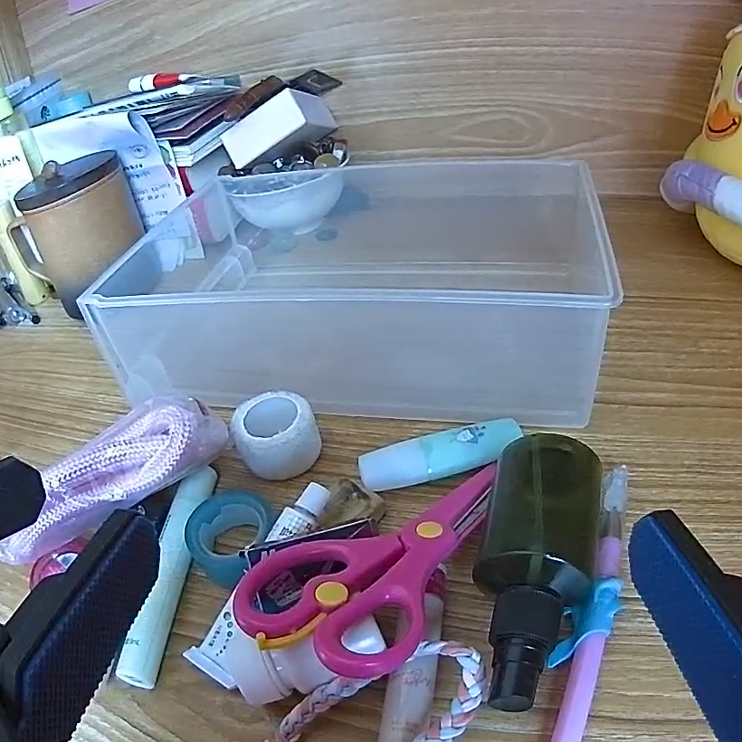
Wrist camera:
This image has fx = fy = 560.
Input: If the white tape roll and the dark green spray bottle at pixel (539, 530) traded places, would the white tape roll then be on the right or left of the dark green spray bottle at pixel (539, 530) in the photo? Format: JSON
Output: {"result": "right"}
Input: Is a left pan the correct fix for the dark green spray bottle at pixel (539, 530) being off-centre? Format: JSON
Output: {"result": "no"}
